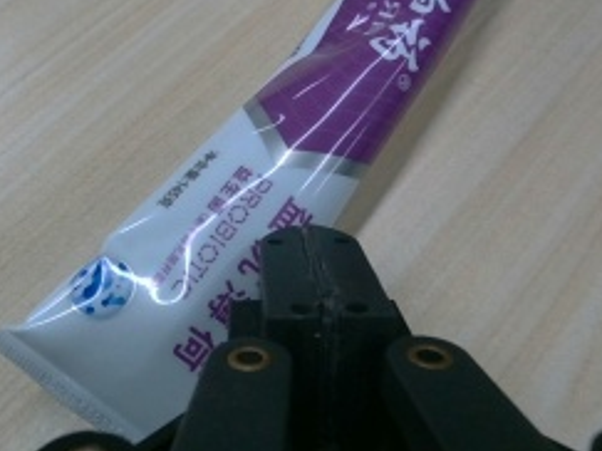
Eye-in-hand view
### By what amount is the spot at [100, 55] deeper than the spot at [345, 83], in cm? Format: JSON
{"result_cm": 2.9}

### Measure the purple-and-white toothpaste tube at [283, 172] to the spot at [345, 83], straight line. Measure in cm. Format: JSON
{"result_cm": 3.0}

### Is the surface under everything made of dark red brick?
No, it's light wood grain.

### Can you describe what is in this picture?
A purple-and-white tube with Chinese writing lies on a light wood-grain surface, with a black gripper in front of it.

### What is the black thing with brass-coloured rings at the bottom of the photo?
It is the gripper, with its jaws closed together.

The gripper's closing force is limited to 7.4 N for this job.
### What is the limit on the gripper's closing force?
7.4 N

